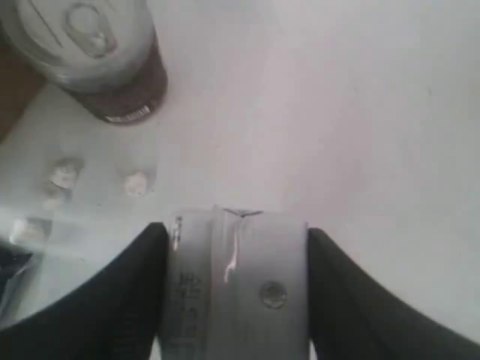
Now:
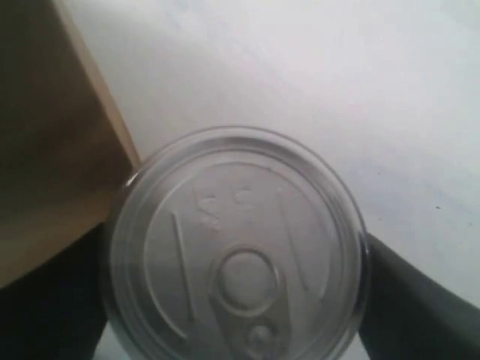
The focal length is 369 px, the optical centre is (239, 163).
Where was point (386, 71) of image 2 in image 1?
out of view
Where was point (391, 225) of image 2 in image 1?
[223, 36]
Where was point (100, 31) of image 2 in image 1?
out of view
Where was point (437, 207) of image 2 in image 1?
[251, 13]
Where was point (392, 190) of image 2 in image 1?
[219, 12]
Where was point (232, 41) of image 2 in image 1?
out of view
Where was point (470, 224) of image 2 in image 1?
[275, 17]
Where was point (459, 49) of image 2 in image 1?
out of view
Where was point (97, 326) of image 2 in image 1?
on the gripper
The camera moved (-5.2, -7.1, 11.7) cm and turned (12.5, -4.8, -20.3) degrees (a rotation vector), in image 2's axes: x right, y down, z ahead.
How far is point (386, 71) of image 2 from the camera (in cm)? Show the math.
Match in image 1: out of view, so can't triangulate
Depth ≈ 26.5 cm
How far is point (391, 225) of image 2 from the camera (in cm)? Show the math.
Match in image 1: (223, 36)
Lens distortion: small
Without the rotation = (223, 36) rotated by (-12.5, 4.8, 20.3) degrees = (283, 127)
Shift in x = 283 − 391 = -108 px
Pixels from centre = 283 − 239 = 44 px
Depth = (focal length × move right − pixels from centre × move ahead) ÷ shift = (369 × (-5.2) − 44 × 11.7) ÷ (-108) = (-1918.8 − 514.8) ÷ (-108) = -2433.6 ÷ (-108) = 22.5 cm
